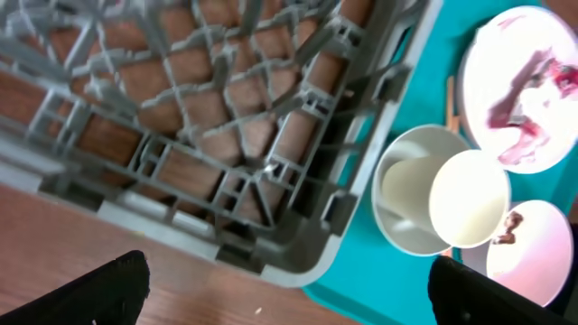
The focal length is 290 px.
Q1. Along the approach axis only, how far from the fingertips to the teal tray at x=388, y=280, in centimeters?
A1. roughly 15.6cm

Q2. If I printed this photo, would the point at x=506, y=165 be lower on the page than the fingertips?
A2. no

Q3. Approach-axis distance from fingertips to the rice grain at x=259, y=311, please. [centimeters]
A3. roughly 11.8cm

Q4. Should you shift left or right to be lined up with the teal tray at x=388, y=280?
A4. right

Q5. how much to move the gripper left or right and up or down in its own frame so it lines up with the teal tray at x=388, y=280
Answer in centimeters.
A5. 10.7cm to the right, then 17.8cm down

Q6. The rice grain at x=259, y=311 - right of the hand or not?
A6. no

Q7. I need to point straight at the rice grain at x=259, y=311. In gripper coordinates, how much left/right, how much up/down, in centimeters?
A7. 2.8cm to the left, then 17.8cm down

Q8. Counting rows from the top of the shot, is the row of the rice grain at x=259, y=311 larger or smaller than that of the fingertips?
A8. larger

